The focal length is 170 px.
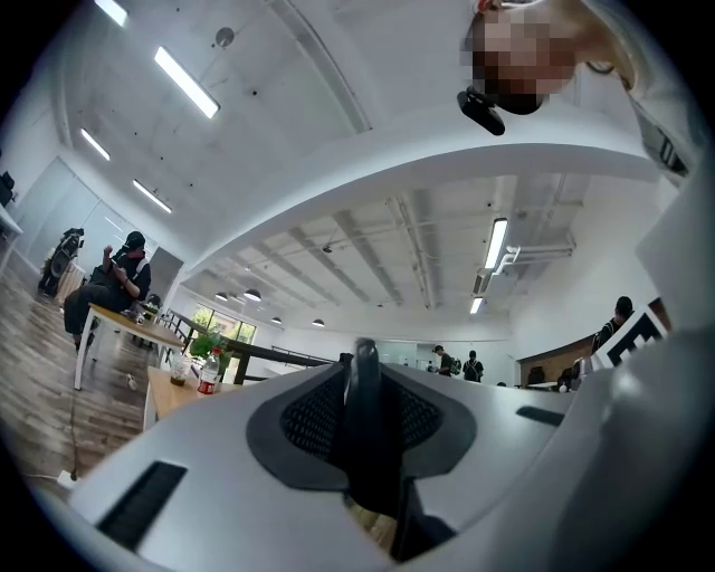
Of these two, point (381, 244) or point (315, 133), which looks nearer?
point (315, 133)

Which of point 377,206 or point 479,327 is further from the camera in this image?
point 479,327

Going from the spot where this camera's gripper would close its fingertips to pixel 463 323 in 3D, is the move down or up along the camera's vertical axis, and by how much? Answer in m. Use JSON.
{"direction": "down", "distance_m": 1.425}

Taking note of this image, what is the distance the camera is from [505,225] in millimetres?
1843

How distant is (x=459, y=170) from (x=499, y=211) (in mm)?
2135

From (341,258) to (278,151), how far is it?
3184 millimetres

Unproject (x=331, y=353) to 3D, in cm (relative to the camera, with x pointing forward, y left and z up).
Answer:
(704.6, 110.4, -304.7)

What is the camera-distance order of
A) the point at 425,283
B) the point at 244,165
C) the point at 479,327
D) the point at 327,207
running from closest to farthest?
the point at 327,207
the point at 244,165
the point at 425,283
the point at 479,327

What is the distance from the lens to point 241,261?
5578 millimetres

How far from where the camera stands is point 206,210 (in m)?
3.574

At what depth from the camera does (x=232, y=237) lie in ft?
6.699

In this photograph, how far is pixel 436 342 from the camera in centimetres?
577.1

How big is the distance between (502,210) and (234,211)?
18.704 feet

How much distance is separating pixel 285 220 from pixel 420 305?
245.46 inches

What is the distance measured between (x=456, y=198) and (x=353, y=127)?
6.092 ft

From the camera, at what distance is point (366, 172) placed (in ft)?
3.459

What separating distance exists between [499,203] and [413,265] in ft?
7.628

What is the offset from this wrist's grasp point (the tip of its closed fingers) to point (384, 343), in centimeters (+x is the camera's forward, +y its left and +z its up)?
(663.4, -116.2, -241.9)

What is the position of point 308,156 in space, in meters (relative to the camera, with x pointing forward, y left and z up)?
(2.332, 0.775, 2.071)

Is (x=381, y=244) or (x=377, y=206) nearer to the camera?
(x=377, y=206)

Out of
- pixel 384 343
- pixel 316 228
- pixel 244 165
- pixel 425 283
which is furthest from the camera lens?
pixel 384 343

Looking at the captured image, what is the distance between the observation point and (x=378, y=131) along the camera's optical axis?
156.7 cm

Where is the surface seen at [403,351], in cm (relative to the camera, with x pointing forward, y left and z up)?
(630.1, -186.5, -266.7)

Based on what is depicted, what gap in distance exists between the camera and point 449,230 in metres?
2.952

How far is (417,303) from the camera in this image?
21.650 ft

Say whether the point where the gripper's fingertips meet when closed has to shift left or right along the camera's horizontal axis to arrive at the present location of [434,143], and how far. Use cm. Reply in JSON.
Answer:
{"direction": "right", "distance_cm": 53.4}

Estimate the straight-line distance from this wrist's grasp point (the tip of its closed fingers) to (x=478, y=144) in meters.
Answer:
1.287
